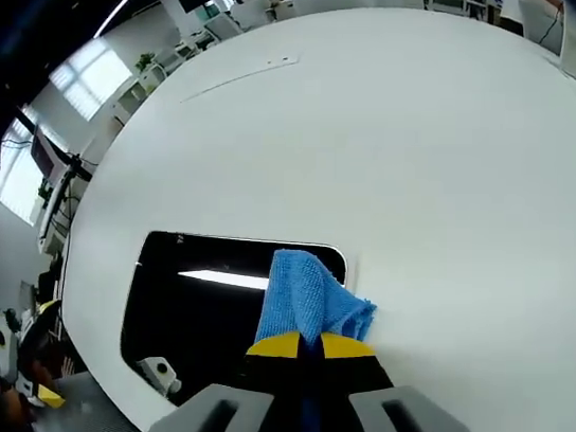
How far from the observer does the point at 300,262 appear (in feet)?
0.383

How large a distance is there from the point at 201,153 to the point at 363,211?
219 millimetres

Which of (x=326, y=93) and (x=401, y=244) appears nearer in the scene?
(x=401, y=244)

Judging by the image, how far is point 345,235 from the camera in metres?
0.148

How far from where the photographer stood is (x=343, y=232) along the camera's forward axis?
0.150 m

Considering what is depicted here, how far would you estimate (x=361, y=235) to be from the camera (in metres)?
0.145

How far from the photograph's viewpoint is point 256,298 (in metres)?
0.141

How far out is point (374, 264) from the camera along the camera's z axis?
13.3cm

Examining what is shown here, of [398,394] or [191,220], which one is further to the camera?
[191,220]

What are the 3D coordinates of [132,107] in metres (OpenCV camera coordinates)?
(-2.820, -2.035, 2.978)

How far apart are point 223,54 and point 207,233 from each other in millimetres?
694

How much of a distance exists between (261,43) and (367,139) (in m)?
0.551

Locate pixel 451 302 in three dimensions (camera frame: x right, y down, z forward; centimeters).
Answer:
(10.1, 5.1, 10.2)

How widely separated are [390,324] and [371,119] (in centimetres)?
18.8

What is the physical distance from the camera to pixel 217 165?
0.792 ft

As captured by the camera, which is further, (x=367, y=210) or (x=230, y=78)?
(x=230, y=78)

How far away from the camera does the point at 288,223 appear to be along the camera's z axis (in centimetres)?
16.9

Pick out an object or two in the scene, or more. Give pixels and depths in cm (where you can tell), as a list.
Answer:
- mirror [212, 294]
- table [371, 135]: 18.9 cm
- blue cloth [309, 302]: 10.3 cm
